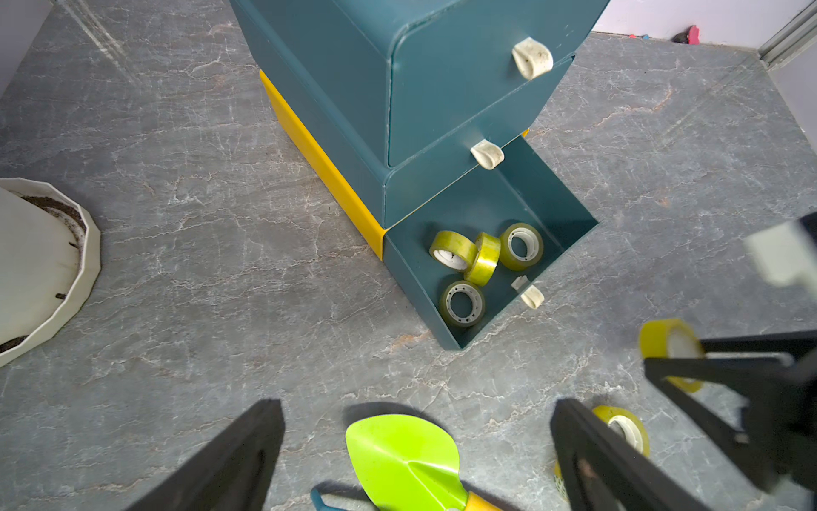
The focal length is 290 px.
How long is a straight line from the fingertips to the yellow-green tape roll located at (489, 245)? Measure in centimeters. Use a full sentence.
Measured at the fingertips, my distance to the yellow-green tape roll located at (489, 245) is 19.9 centimetres.
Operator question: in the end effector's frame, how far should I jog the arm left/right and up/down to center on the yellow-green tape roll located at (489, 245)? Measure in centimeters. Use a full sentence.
The alignment correction needed for the yellow-green tape roll located at (489, 245) in gripper coordinates is 7.4 centimetres to the right and 3.0 centimetres down.
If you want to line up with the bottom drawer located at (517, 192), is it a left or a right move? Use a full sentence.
Relative to my fingers, the bottom drawer located at (517, 192) is on my right.
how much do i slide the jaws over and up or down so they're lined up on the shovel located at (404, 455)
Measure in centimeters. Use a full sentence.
The lateral and vertical move bringing the gripper in line with the shovel located at (404, 455) is 0.7 centimetres to the left and 16.6 centimetres down.
